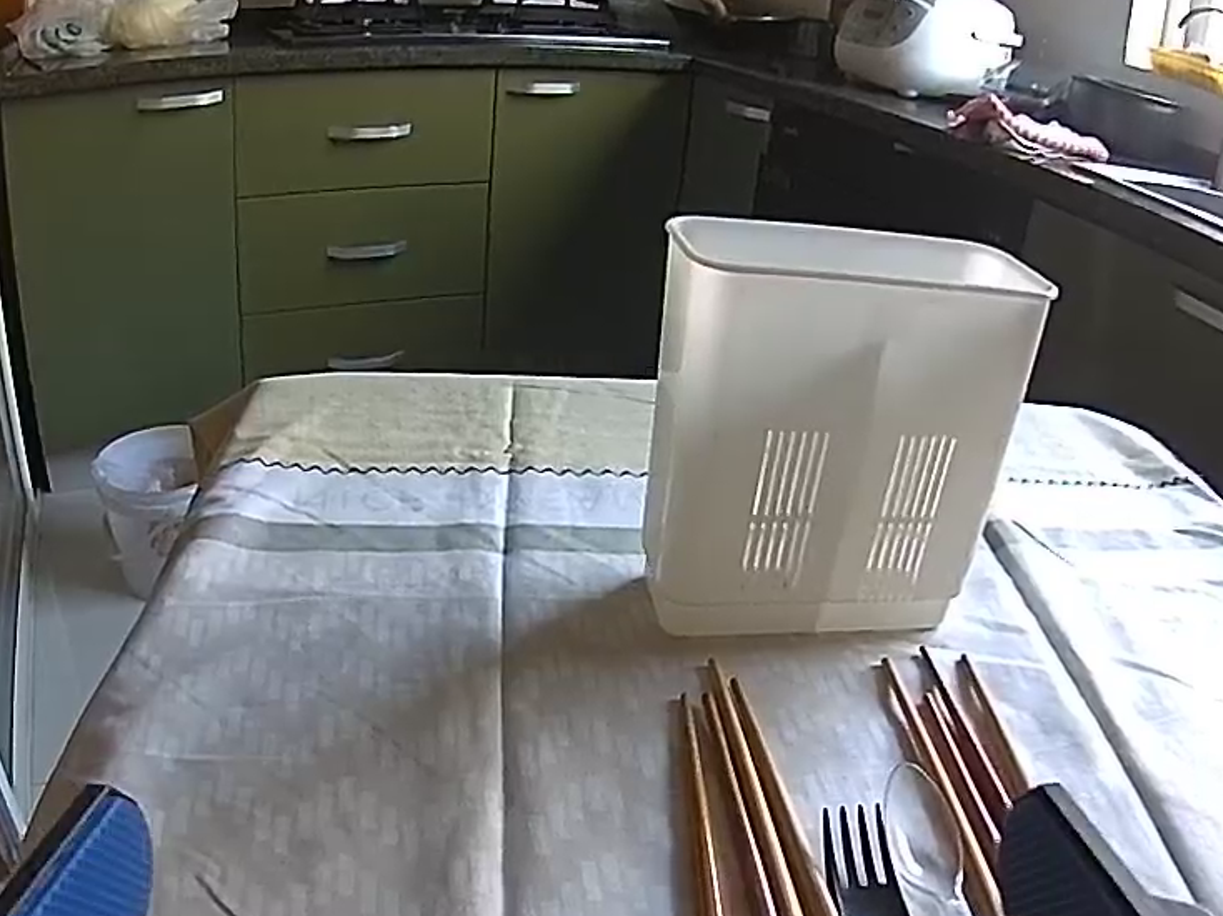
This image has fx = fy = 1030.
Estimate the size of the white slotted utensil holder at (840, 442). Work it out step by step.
Actual span ≈ 16.9 cm
Edges: (829, 635), (865, 230)
Apparent span = √((865 − 829)² + (635 − 230)²) = 407 px
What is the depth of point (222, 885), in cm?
29.3
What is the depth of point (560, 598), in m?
0.437
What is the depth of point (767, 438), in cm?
37.1
